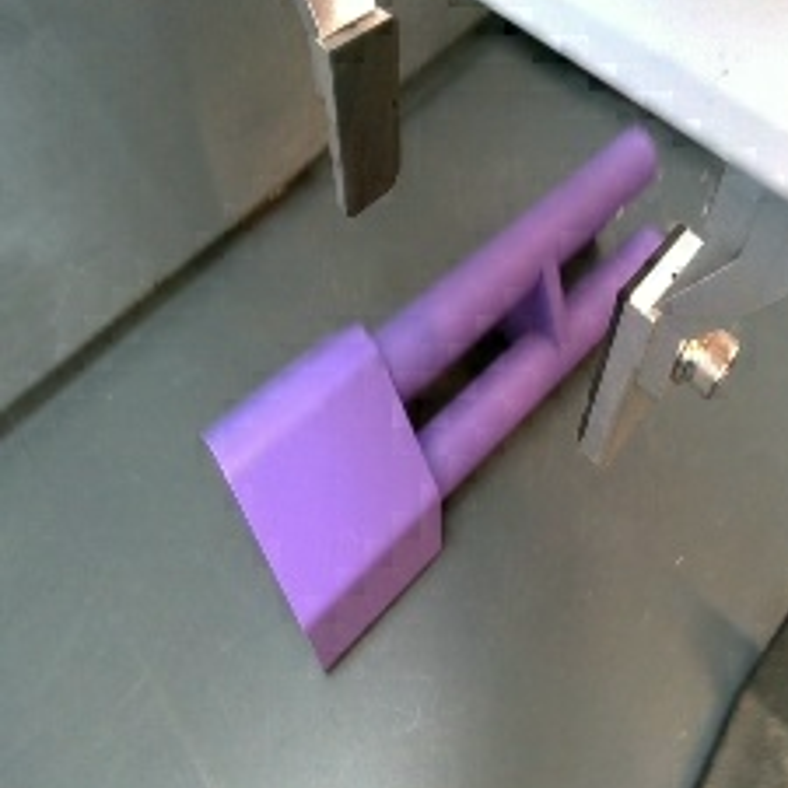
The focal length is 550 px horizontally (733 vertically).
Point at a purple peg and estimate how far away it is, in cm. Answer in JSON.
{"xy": [327, 471], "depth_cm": 12.5}
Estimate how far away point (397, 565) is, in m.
0.14
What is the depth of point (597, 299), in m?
0.18
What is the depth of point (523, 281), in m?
0.16
